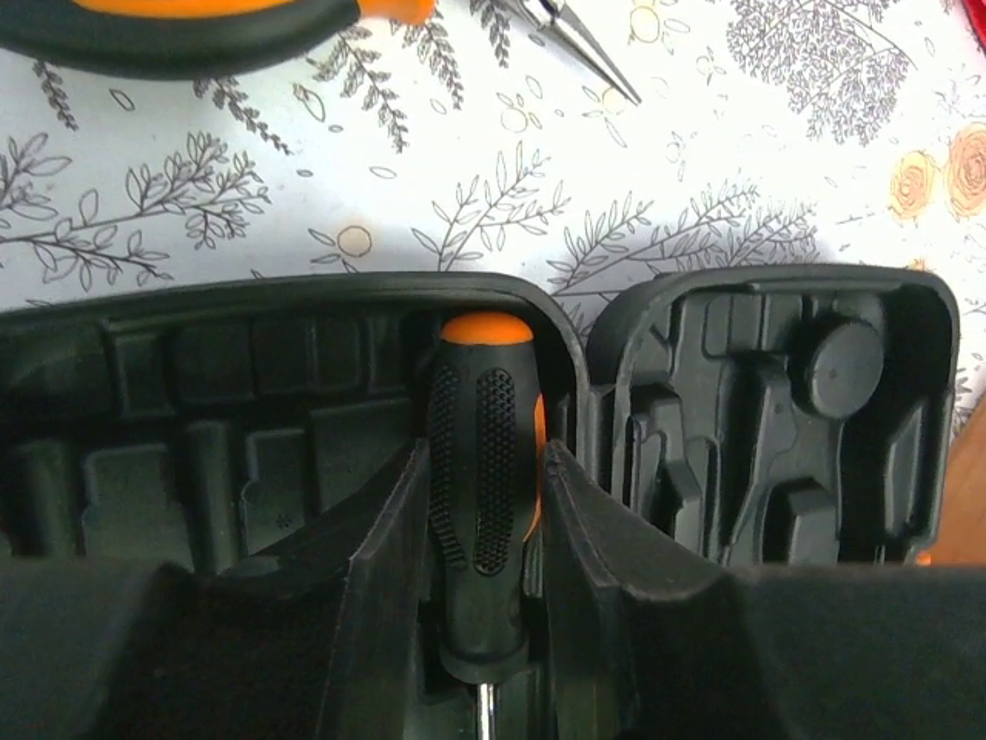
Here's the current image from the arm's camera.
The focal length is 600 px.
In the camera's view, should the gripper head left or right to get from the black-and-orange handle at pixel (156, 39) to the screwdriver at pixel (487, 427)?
Right
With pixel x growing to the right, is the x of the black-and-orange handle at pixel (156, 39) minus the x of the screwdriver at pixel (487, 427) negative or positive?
Negative
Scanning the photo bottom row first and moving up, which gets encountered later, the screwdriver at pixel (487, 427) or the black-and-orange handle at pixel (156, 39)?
The black-and-orange handle
